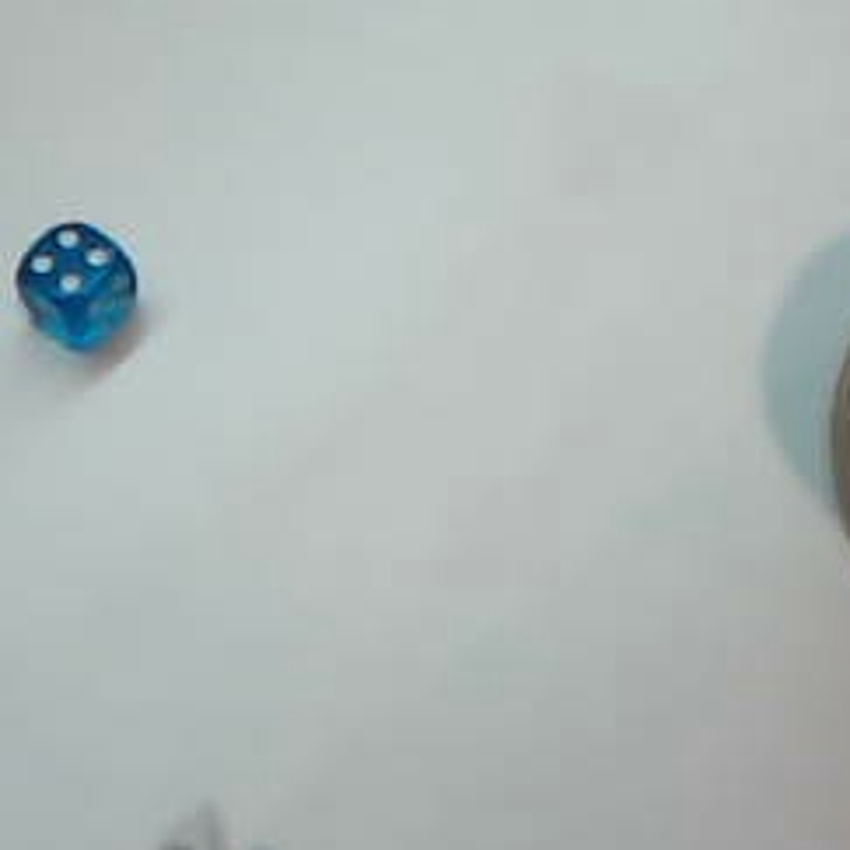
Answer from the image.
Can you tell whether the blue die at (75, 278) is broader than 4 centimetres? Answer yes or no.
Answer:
No.
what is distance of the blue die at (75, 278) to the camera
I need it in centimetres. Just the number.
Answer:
20.0
